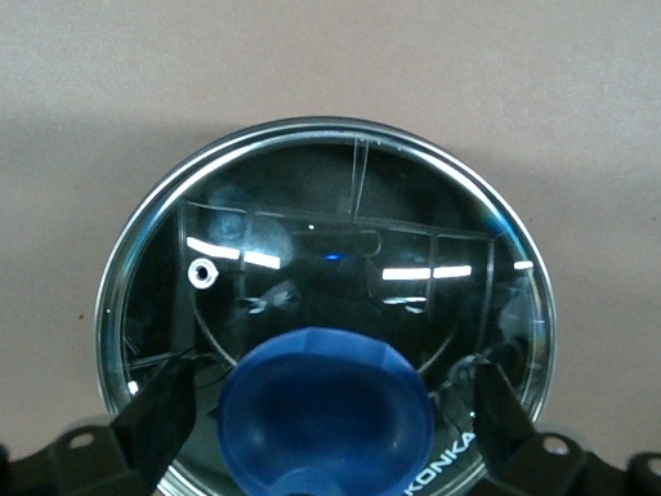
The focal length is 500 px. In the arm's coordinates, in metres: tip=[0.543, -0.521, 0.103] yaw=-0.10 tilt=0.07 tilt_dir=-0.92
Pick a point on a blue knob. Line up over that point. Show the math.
Blue knob: pixel (321, 412)
Where the gripper would land: (334, 394)
Error right in the image ≈ -0.003 m
Error up in the image ≈ 0.008 m (as if seen from straight overhead; perspective puts the point's pixel below the landing spot)
Image right, in the arm's axes = (cos(yaw), sin(yaw)) = (cos(-0.10), sin(-0.10)) = (0.995, -0.100)
Image up, in the arm's axes = (-sin(yaw), cos(yaw)) = (0.100, 0.995)
Move = error right · image right + error up · image up = -0.003 · (0.995, -0.100) + 0.008 · (0.100, 0.995) = (-0.002, 0.008) m
New position = tip + move = (0.543, -0.521) + (-0.002, 0.008) = (0.541, -0.513) m
Distance to move = √((-0.002)² + 0.008²) = 0.008 m
Already lined up (within 0.02 m)? 0.008 < 0.02, so yes
